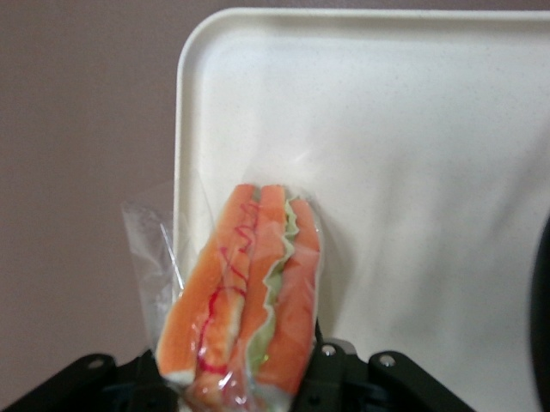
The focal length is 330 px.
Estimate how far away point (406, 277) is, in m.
0.174
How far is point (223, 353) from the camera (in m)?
0.097
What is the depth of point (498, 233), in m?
0.157
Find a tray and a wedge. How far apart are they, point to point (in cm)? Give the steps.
Tray: at (387, 129), depth ~ 16.2 cm
Wedge: at (249, 296), depth ~ 11.2 cm
Offset in the image plane ~ 9.3 cm
Depth offset = 16.2 - 11.2 = 5.0 cm
Distance = sqrt(offset in the image plane**2 + depth offset**2) = sqrt(9.3**2 + 5.0**2) = 10.6 cm
